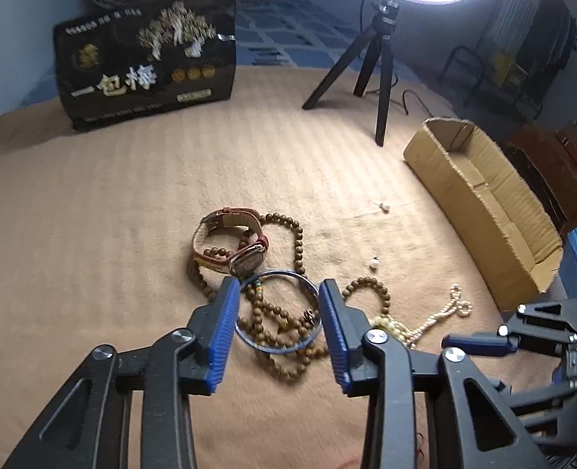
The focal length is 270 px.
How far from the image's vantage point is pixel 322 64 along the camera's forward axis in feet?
1.605

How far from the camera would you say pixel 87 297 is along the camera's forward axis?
0.171m

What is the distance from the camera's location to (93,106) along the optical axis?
0.236 meters

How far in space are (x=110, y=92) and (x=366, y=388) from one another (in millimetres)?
361

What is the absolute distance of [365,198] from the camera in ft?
0.931

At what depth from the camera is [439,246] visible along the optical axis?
0.268m

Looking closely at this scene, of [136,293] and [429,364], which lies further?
[136,293]

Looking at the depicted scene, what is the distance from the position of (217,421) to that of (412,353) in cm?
14.8

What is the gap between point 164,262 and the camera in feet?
0.669

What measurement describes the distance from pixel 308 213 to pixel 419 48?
198.9cm

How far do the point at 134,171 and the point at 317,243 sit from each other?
0.201 metres

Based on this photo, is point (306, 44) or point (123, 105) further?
point (306, 44)

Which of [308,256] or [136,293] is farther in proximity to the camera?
[308,256]

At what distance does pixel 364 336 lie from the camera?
8.1 cm

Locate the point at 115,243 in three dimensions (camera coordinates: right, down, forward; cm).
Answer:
(-15.1, 1.0, 20.1)

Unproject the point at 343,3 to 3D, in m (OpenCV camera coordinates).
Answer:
(0.348, -1.344, 1.118)

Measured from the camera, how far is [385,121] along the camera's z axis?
0.335 meters

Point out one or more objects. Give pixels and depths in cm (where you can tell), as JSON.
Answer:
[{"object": "black snack bag", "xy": [145, 69], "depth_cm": 24.3}, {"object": "ring-light tripod", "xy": [385, 66]}, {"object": "brown-strapped watch", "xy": [232, 243], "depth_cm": 22.7}, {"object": "blue bangle", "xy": [276, 274]}, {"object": "tan blanket", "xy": [58, 226], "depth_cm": 19.2}, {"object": "long brown bead necklace", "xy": [298, 243]}]
